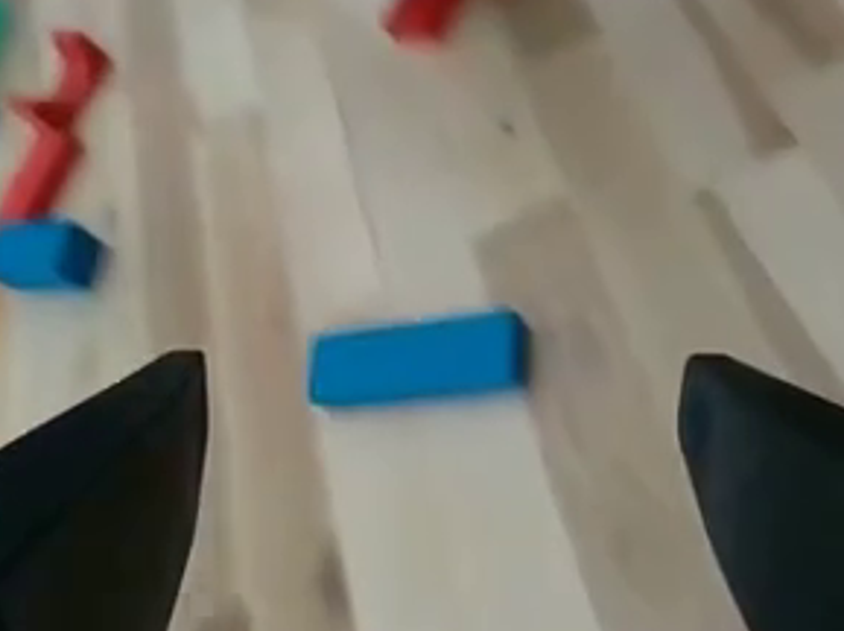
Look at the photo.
Does a 1.2 cm opening suffice to grasp the blue block at (442, 357) across its width? Return a boolean.
false
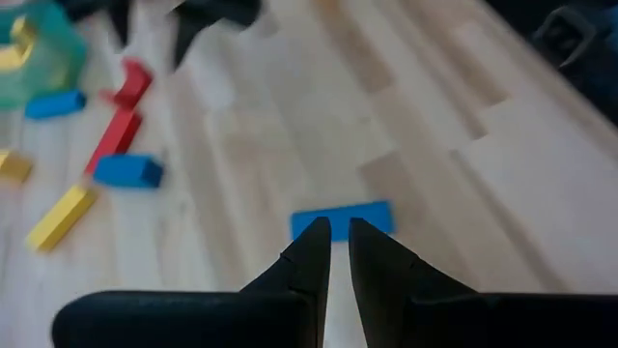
Does a 4.4 cm opening suffice to grasp the yellow block at (71, 207) across its width? Return a boolean.
true
